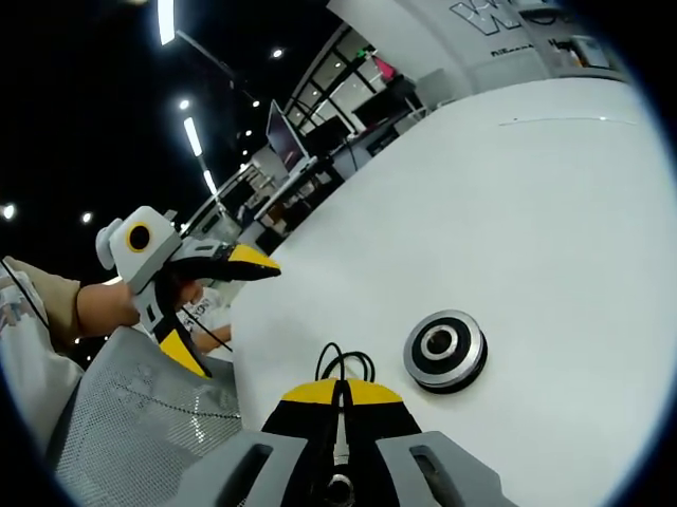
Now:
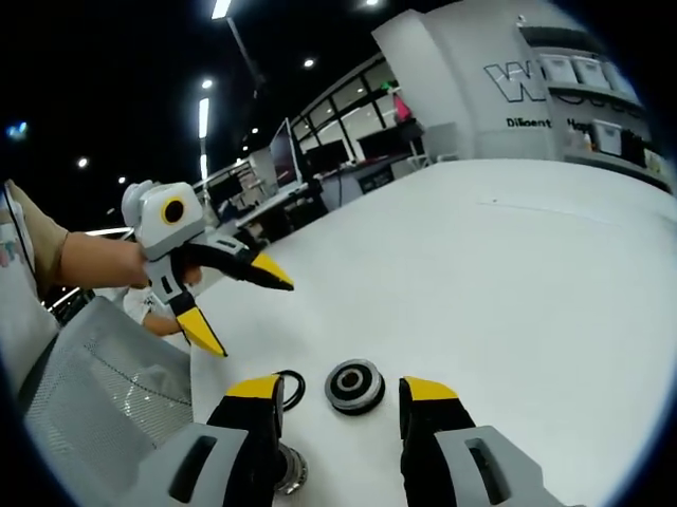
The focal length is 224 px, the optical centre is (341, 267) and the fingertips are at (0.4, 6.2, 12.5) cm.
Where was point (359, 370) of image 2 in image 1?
[450, 325]
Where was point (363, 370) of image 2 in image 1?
[456, 325]
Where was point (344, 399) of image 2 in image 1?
[434, 373]
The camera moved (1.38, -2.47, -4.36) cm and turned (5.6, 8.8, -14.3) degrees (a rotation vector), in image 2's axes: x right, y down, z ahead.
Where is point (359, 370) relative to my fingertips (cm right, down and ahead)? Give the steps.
Match in image 1: (450, 325)
Lens distortion: too large to triangulate
Estimated depth ≈ 14.9 cm
Right of the camera ≈ 1.3 cm
Down from the camera ≈ 7.4 cm
From the fingertips = (right, down, depth) - fingertips = (1.3, 7.4, 14.9) - (0.4, 6.2, 12.5) = (0.9, 1.2, 2.4) cm
Between the fingers? no
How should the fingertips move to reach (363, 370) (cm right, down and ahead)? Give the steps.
Match in image 1: (456, 325)
Lens distortion: too large to triangulate
Estimated depth ≈ 14.8 cm
Right of the camera ≈ 1.6 cm
Down from the camera ≈ 7.4 cm
From the fingertips = (right, down, depth) - fingertips = (1.6, 7.4, 14.8) - (0.4, 6.2, 12.5) = (1.2, 1.2, 2.3) cm
Between the fingers? no
